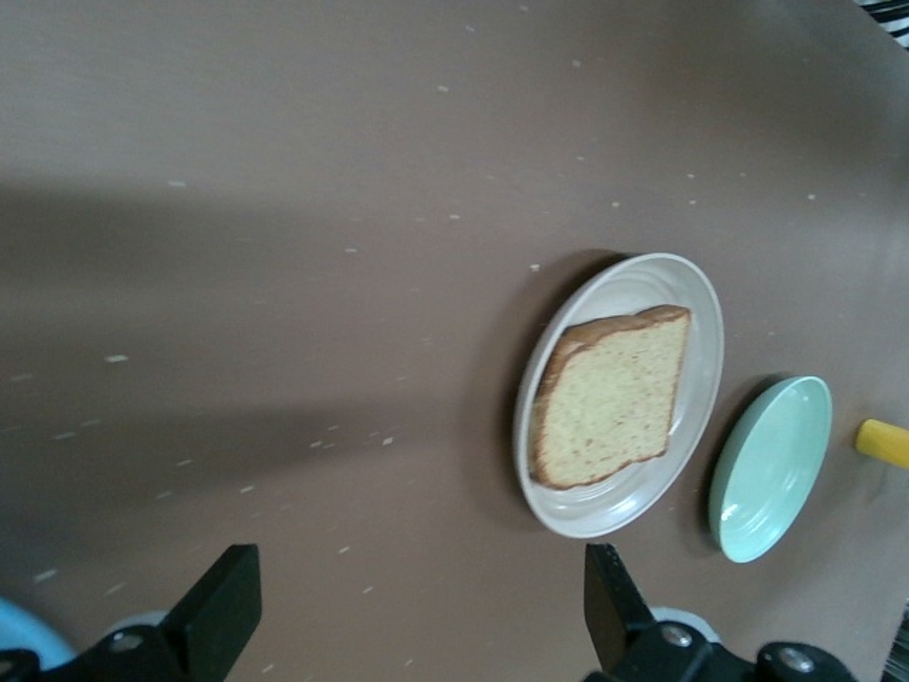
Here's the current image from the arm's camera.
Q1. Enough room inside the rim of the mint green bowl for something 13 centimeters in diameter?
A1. Yes

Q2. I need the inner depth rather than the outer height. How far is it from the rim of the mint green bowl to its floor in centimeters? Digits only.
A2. 2

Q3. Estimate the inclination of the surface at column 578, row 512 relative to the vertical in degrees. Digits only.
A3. 65

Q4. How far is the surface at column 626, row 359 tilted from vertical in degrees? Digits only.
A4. 81

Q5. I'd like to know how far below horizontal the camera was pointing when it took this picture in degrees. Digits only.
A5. 52

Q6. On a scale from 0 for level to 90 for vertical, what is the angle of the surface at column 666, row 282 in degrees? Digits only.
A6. 30

